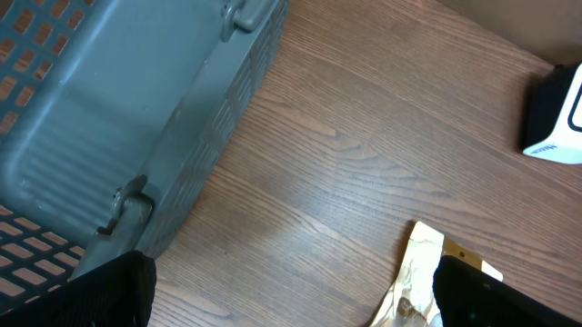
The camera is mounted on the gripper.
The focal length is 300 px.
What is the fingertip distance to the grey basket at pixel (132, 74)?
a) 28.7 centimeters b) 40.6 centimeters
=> b) 40.6 centimeters
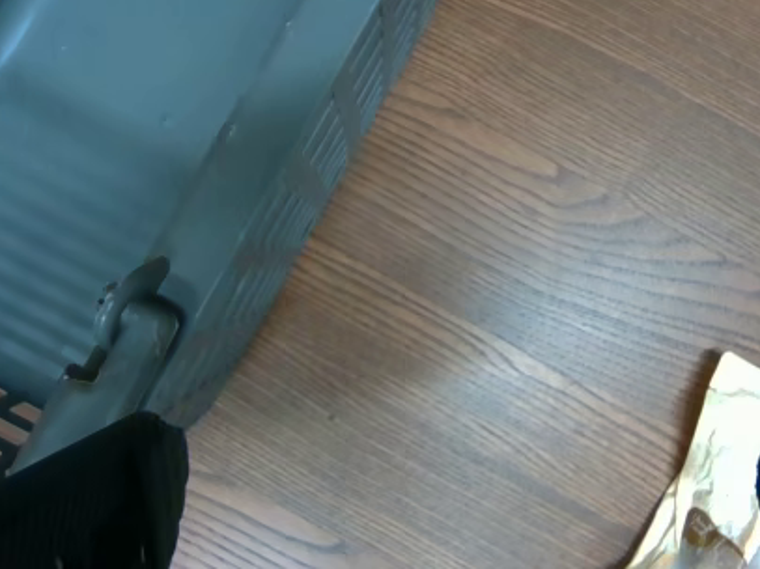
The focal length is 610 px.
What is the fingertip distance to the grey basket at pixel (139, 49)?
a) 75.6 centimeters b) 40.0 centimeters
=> b) 40.0 centimeters
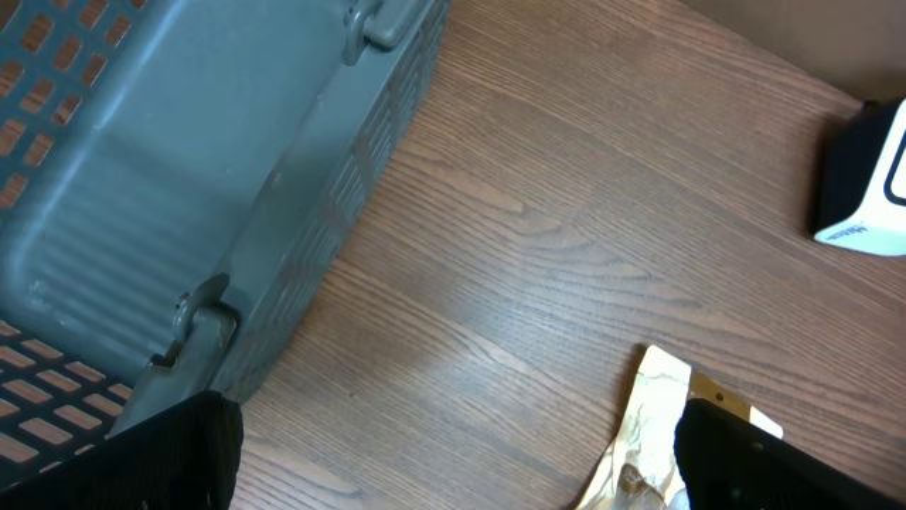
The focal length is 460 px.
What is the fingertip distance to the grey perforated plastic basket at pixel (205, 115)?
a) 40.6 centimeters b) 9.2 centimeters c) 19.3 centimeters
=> a) 40.6 centimeters
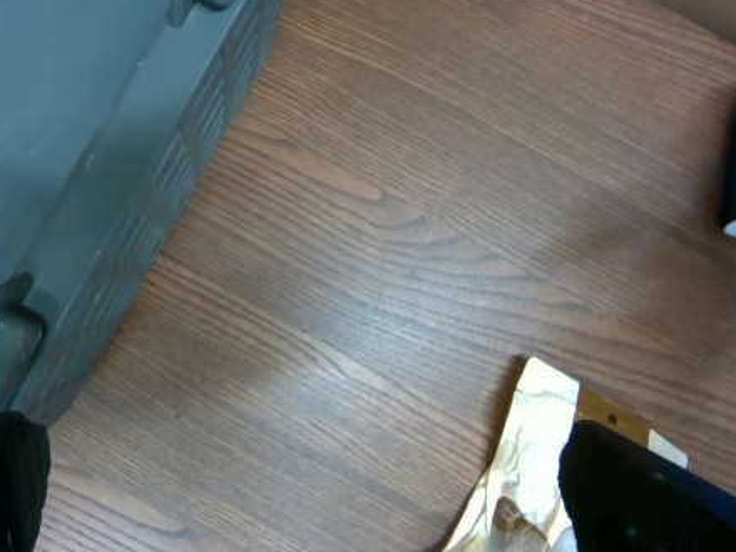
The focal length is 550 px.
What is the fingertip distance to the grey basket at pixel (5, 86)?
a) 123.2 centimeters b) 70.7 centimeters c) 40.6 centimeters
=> c) 40.6 centimeters
